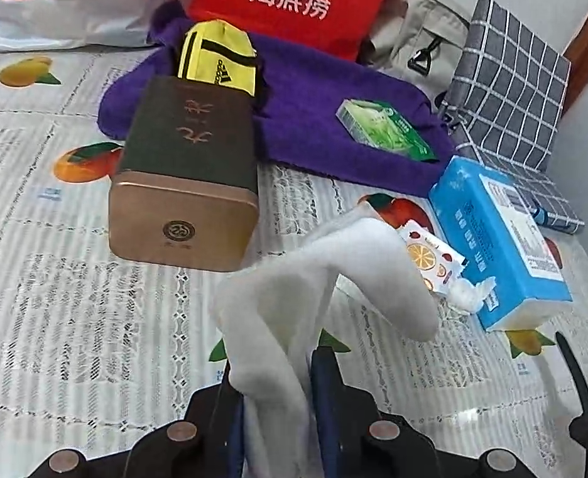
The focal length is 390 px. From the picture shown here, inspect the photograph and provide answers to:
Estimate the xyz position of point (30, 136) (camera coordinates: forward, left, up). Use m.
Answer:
(0.250, 0.209, 0.085)

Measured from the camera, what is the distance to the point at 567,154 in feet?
2.141

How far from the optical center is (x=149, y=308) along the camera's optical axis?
0.669 feet

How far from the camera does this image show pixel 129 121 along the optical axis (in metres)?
0.270

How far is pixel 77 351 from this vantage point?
0.560 feet

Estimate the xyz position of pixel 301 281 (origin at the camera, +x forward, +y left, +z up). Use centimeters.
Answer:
(10.9, -0.2, -1.2)

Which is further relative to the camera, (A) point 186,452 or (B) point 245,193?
(B) point 245,193

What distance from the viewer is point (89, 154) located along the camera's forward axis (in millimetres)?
259

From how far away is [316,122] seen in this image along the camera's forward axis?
384 millimetres

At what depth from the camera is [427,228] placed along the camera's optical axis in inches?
13.70

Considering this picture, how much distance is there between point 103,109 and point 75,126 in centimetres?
3.4

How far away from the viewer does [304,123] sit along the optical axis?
374 millimetres

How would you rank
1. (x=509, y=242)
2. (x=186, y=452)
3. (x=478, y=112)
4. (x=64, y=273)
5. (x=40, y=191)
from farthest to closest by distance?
(x=478, y=112)
(x=509, y=242)
(x=40, y=191)
(x=64, y=273)
(x=186, y=452)

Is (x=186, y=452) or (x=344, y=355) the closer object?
(x=186, y=452)

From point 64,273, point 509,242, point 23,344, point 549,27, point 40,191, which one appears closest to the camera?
point 23,344

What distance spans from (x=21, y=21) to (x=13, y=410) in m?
0.379

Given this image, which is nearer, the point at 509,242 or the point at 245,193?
the point at 245,193

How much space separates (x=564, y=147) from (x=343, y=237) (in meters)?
0.807

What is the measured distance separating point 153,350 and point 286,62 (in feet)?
1.253

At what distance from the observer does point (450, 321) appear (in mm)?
283

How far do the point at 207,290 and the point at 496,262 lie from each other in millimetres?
224

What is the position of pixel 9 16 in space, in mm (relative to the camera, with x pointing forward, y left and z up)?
(273, 295, 241)

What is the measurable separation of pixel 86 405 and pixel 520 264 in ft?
1.013
